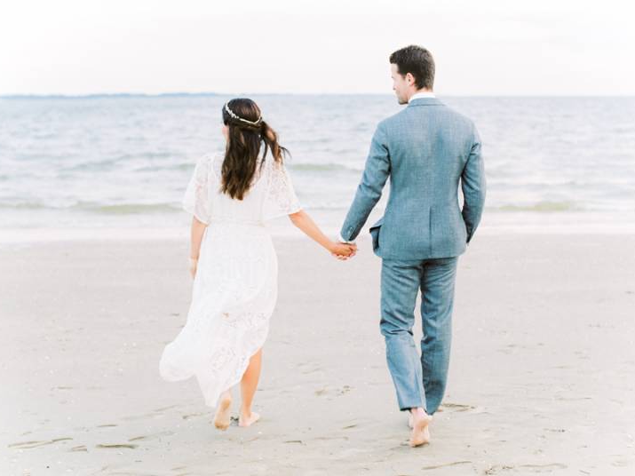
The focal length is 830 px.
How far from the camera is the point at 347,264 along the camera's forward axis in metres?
8.60

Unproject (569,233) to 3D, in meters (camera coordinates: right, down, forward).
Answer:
(3.40, -0.07, 11.24)

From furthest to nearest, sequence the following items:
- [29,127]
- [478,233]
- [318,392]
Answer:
[29,127]
[478,233]
[318,392]

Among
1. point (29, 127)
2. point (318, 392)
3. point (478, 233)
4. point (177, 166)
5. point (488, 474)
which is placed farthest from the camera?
point (29, 127)

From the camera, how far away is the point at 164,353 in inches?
160

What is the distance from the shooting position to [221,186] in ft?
13.5

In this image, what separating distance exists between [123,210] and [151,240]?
15.8 ft

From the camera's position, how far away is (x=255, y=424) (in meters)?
4.36

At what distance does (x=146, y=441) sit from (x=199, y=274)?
0.87 m

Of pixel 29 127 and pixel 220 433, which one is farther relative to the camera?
pixel 29 127

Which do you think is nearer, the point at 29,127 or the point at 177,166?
the point at 177,166

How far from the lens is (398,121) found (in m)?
3.85

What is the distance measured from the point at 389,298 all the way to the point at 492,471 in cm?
92

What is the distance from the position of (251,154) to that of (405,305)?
1.06 metres

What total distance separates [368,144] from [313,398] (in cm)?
2666

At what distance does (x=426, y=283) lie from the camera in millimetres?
4080

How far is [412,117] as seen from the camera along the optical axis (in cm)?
387

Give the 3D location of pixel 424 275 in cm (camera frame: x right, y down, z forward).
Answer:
(53, 19, 408)

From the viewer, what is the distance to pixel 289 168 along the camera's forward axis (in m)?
22.9

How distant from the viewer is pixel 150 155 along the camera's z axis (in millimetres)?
26215

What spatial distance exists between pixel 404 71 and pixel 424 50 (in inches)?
5.2

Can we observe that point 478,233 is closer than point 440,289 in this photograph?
No

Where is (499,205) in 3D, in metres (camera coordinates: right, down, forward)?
(3.44, -0.61, 15.76)
